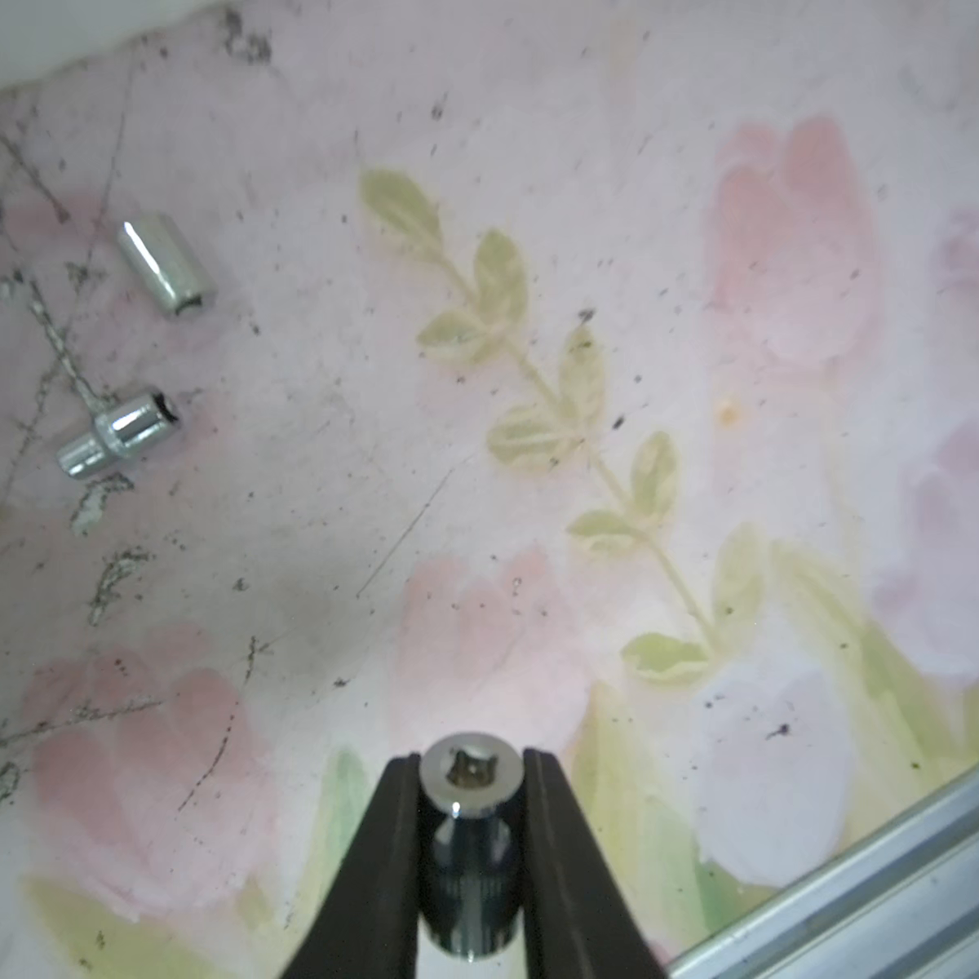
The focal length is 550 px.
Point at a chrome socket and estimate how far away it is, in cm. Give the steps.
Position in the image: (139, 423)
Endpoints: (59, 464), (169, 407)
Span in the image = √((169 - 59)² + (464 - 407)²) = 124 px
Real span ≈ 2.8 cm
Distance from the camera = focal length × real span / span in the image = 550 × 2.8 / 124 = 12.4 cm
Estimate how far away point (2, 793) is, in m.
0.136
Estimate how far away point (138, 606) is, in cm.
13.8
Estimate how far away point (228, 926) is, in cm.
14.6
